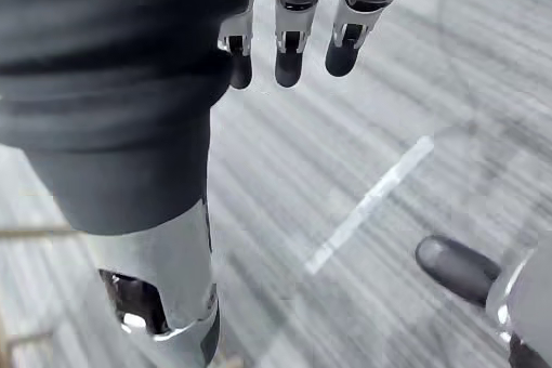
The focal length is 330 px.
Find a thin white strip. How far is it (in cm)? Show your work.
Pixel: (423, 146)
Opposite edges: (306, 271), (430, 139)
Apparent size = sqrt((430 - 306)**2 + (271 - 139)**2) = 181 px
True size ~ 31.7 cm
Depth = focal length * true size / apparent size = 330 * 31.7 / 181 = 57.8 cm
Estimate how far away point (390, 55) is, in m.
0.62
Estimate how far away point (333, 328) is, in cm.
54.7
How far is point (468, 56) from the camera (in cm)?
56.3
